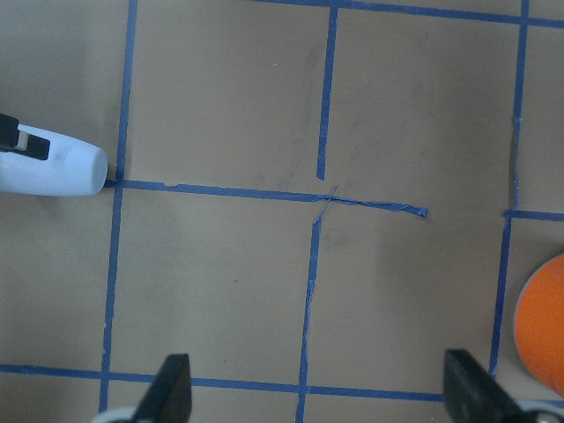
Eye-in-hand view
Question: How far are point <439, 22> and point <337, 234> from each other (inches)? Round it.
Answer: That's roughly 11 inches.

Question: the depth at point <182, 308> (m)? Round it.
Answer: Looks like 0.50 metres.

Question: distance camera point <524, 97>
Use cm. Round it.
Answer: The camera is 50 centimetres from point <524, 97>.

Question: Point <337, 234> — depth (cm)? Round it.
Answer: About 50 centimetres.

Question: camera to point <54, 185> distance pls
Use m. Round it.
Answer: Point <54, 185> sits about 0.44 metres away.

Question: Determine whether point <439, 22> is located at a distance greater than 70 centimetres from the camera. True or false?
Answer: false

